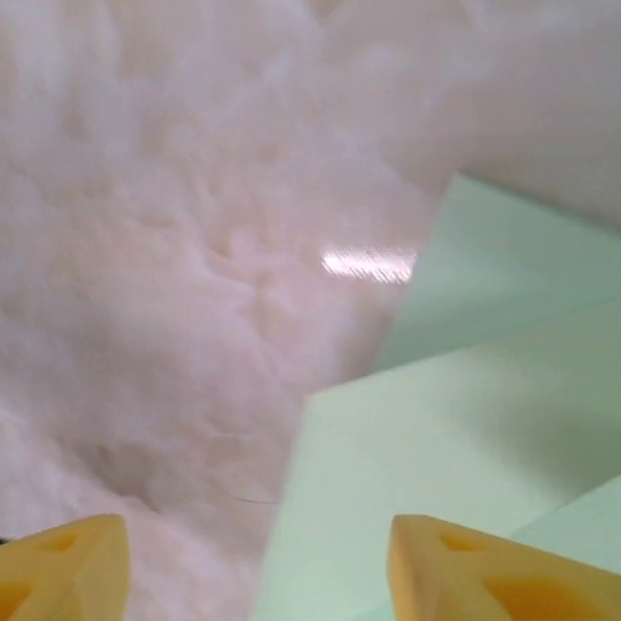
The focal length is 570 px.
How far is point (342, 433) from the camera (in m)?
0.167
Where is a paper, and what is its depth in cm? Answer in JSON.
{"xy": [482, 436], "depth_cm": 14.0}
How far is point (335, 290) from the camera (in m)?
0.163
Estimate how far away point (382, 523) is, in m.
0.161
